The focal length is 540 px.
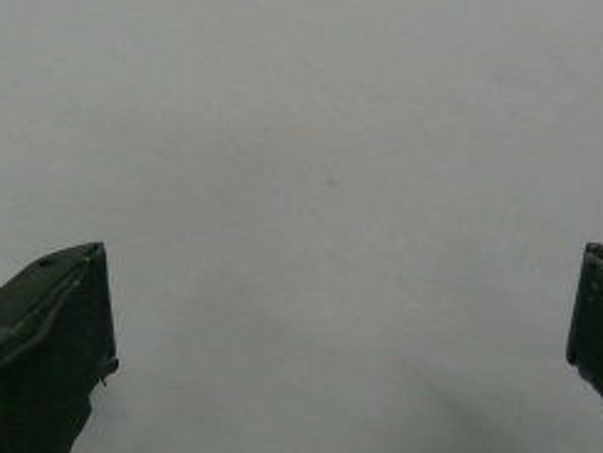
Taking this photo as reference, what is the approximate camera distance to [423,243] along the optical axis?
14.4cm

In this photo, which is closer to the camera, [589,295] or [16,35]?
[589,295]

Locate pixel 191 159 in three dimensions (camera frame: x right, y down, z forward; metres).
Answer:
(-0.031, -0.018, 0.149)

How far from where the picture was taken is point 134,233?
0.13 meters

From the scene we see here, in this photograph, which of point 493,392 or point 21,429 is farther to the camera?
point 493,392

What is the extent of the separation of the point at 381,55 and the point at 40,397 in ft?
0.49

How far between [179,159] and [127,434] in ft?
0.24

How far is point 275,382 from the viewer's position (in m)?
0.12

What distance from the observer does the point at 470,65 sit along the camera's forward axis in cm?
18.4

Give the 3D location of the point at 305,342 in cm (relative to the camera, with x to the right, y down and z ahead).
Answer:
(0.1, 2.7, 12.5)

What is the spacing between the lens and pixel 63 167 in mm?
142

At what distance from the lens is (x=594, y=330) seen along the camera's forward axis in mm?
87

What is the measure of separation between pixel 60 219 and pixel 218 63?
70mm

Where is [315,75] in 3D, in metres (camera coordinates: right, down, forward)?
(0.004, -0.048, 0.172)

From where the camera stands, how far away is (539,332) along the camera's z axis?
13.5 cm

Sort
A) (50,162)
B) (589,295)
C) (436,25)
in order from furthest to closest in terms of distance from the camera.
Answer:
(436,25), (50,162), (589,295)

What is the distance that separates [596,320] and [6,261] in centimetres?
12.5

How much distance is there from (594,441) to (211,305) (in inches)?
3.69

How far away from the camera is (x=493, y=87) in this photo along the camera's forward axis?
0.588 ft

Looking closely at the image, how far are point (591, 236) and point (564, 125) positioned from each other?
0.04 meters

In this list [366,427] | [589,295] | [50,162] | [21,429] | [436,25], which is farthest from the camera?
[436,25]

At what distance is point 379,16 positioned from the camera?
7.54 inches

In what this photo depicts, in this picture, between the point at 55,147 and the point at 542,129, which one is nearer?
the point at 55,147
